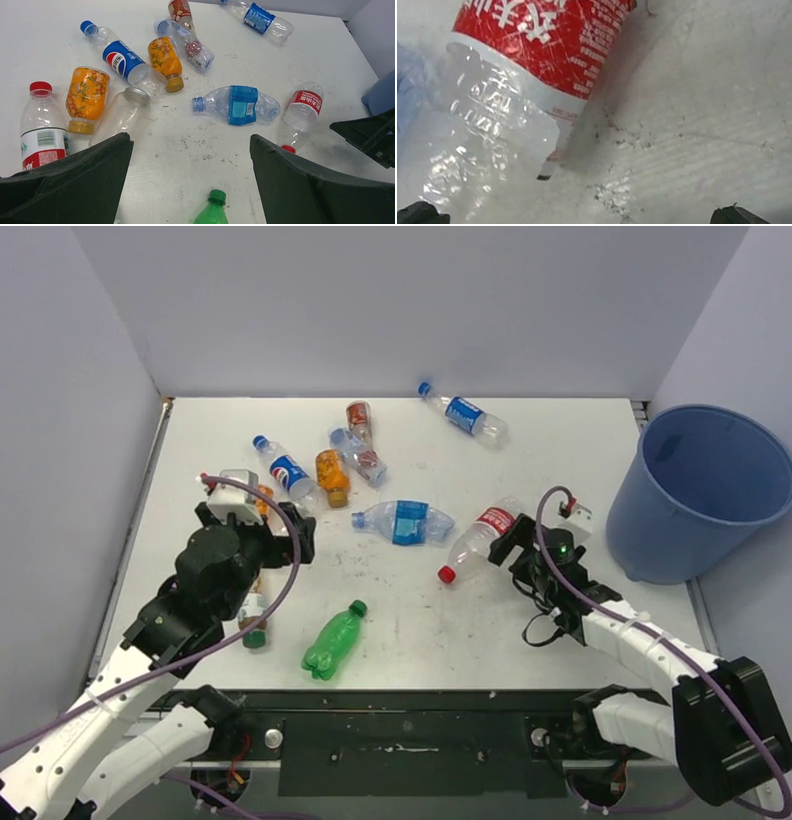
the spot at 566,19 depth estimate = 0.180 m
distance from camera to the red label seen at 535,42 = 0.181 m
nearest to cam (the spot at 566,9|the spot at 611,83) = the spot at 566,9
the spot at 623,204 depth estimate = 0.212 m
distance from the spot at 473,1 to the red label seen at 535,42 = 0.035 m
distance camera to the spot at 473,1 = 0.194 m
